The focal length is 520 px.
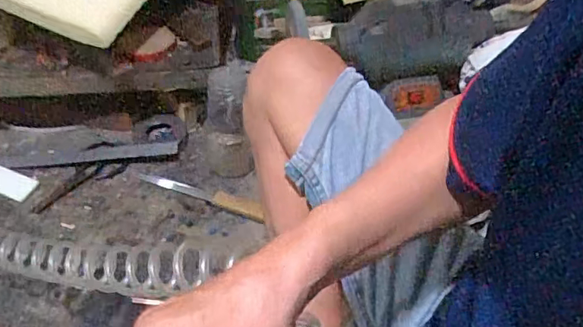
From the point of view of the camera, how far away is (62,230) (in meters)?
0.914

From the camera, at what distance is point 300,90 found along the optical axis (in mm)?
540

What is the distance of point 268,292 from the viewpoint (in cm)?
27.3

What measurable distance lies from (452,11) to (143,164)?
652 millimetres

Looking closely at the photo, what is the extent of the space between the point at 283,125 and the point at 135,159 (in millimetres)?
556

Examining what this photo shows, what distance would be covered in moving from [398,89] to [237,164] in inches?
13.27

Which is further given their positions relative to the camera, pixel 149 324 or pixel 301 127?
pixel 301 127

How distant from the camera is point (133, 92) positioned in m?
0.992

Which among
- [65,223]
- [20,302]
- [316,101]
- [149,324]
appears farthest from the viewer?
[65,223]

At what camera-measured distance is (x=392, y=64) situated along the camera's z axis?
3.246 ft

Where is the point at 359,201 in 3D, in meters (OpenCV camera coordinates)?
(0.041, 0.023, 0.324)

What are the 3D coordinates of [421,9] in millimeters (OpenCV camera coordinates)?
(234, -278, 967)

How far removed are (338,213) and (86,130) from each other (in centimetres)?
90.2

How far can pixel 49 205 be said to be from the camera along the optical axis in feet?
3.039

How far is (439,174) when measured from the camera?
357mm

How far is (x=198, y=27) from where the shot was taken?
1.134m

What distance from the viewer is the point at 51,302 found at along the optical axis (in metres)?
0.779

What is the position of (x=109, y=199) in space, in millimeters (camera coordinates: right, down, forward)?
(-337, 68, 951)

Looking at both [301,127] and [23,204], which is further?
[23,204]

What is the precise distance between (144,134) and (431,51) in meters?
0.589

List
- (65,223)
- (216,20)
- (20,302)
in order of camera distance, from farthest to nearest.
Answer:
(216,20)
(65,223)
(20,302)

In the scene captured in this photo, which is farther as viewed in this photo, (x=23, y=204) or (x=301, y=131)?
(x=23, y=204)

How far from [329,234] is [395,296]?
21.2 cm
